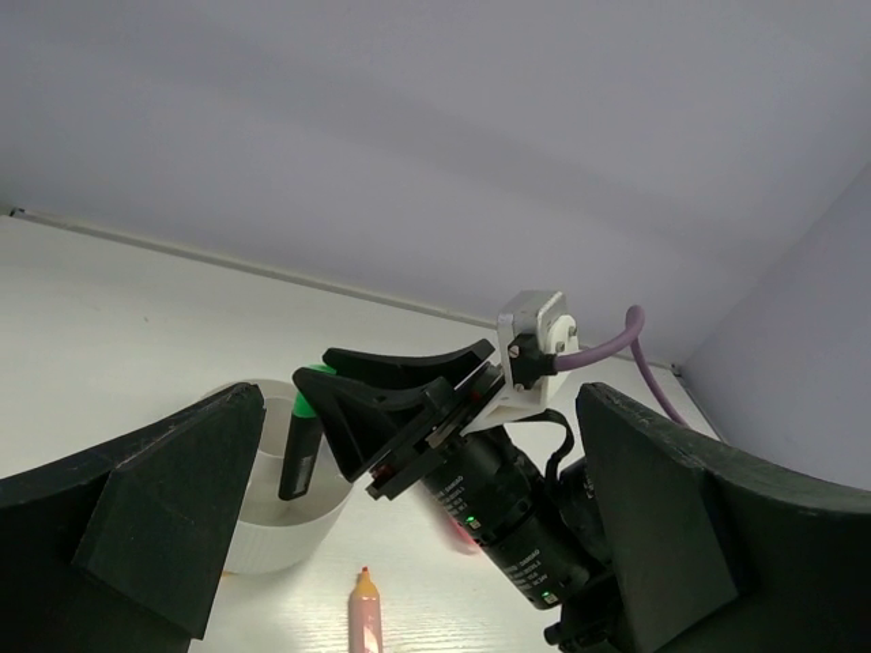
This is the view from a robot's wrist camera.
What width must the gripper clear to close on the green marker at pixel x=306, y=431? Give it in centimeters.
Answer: I'd put it at 2.2 centimeters.
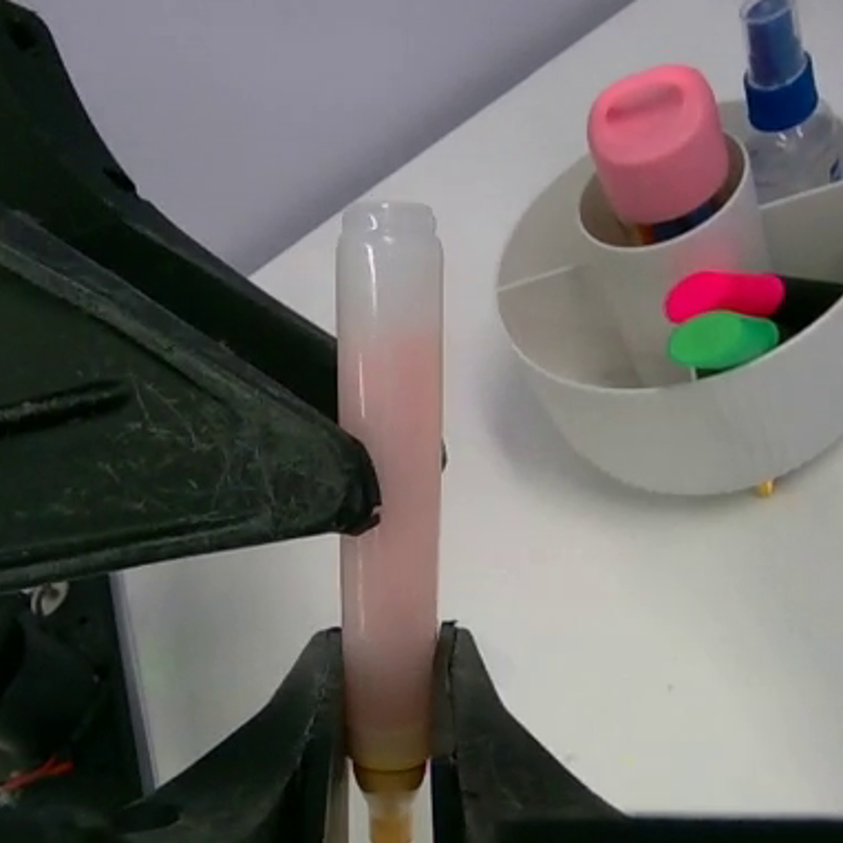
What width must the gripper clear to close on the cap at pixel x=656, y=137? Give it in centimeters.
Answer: I'd put it at 4.0 centimeters.
